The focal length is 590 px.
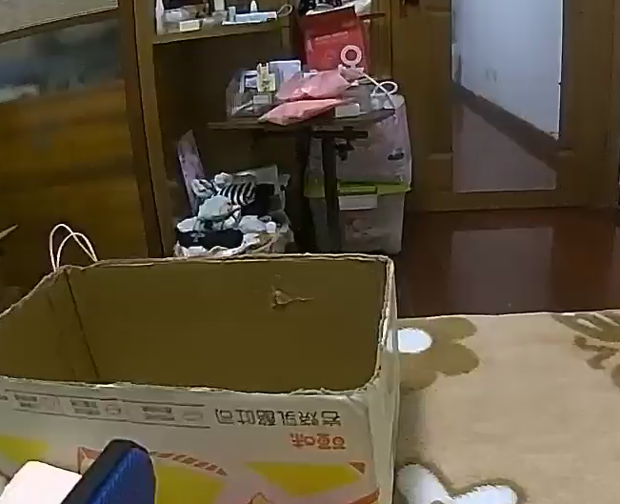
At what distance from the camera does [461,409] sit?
381 mm

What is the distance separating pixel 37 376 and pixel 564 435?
355mm

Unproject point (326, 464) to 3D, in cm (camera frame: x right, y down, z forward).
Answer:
(0.6, 9.7, 25.7)

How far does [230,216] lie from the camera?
1.419 metres

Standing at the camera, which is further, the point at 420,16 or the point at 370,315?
the point at 420,16

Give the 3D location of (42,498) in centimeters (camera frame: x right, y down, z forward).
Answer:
(-14.9, 12.9, 27.5)

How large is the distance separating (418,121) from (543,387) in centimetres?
165.9

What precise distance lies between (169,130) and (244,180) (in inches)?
9.33

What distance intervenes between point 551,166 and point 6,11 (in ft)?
6.137

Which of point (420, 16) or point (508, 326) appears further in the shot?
point (420, 16)

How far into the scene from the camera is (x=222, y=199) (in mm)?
1436

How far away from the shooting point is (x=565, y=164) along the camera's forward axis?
6.533ft

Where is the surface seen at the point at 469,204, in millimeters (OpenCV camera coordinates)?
(571, -175, 2070)

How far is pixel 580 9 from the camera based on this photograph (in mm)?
1765

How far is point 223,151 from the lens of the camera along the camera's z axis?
5.356ft

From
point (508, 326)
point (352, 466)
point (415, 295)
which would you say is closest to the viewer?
point (352, 466)

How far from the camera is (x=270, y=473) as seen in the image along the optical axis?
0.265 meters

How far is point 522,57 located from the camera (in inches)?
74.33

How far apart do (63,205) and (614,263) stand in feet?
5.379

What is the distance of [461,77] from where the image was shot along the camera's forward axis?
194.4 cm

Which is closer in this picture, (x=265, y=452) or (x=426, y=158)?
(x=265, y=452)

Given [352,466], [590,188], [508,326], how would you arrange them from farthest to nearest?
1. [590,188]
2. [508,326]
3. [352,466]

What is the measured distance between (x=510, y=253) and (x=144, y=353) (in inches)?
60.72
